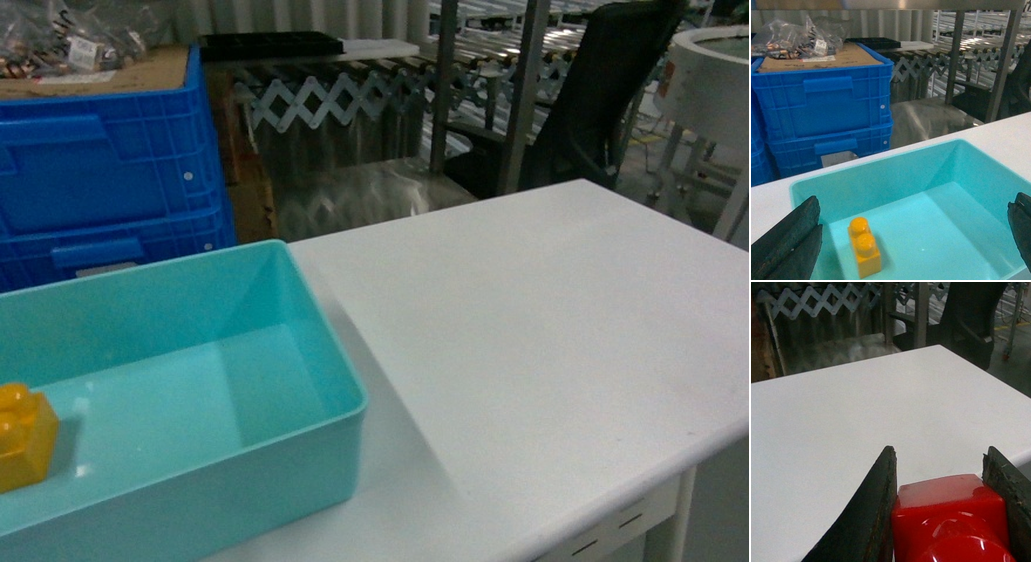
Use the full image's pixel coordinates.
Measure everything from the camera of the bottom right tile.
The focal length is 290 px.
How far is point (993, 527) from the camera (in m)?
0.080
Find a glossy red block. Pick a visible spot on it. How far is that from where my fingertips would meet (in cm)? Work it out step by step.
Where the fingertips would meet: pixel (938, 461), depth ≈ 10.1 cm
Glossy red block: pixel (948, 511), depth ≈ 7.4 cm
Ahead = object depth − fingertip depth = 7.4 − 10.1 = -2.7 cm
Right of the fingertips ≈ 0.0 cm
Down from the fingertips ≈ 0.7 cm
Total distance = √(ahead² + right² + down²) = √((-2.7)² + 0.0² + 0.7²) = 2.8 cm
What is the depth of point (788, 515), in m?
0.388
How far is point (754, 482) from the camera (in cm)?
43.5
